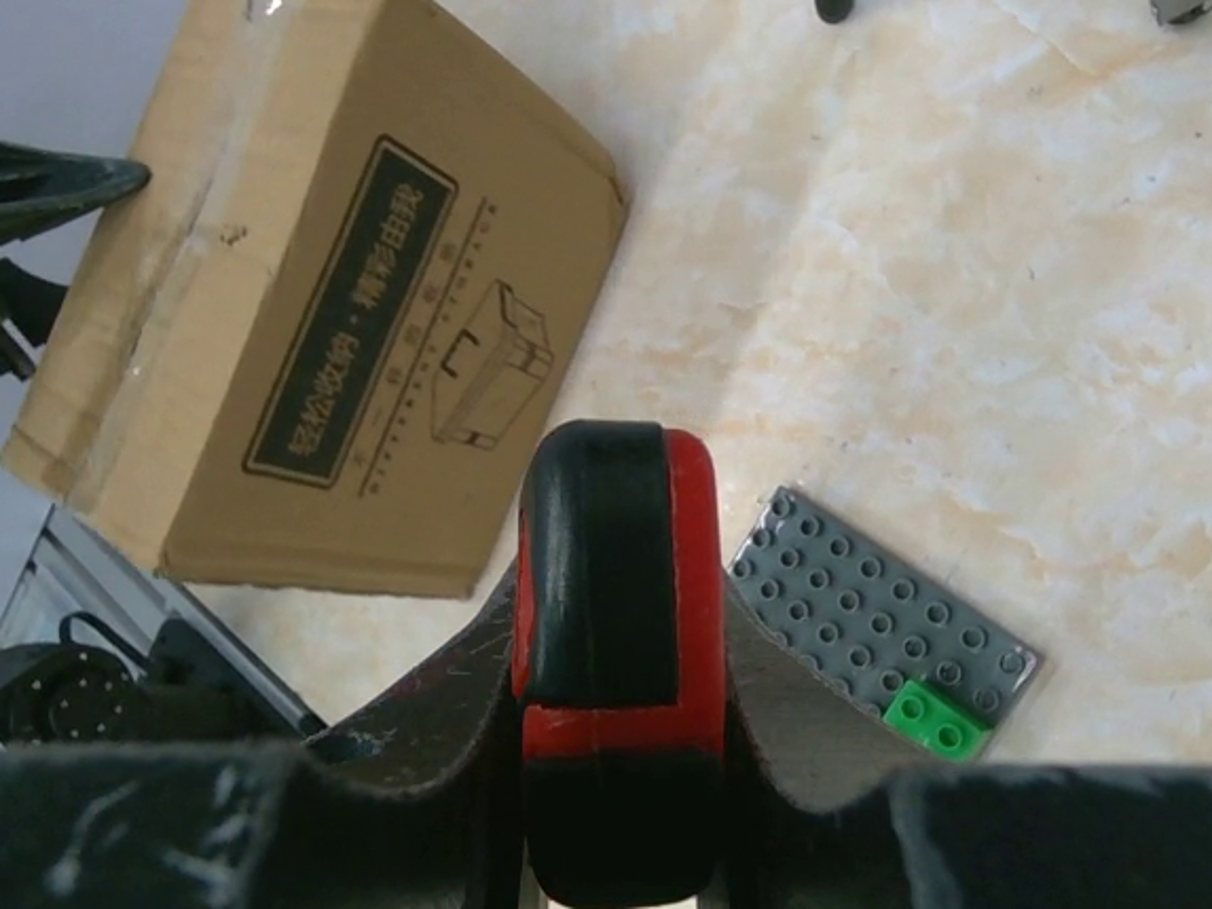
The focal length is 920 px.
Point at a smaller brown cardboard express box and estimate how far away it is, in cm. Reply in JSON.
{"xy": [328, 307], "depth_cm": 36.8}
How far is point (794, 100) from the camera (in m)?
0.46
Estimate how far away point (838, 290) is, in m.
0.42
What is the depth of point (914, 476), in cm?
38.4
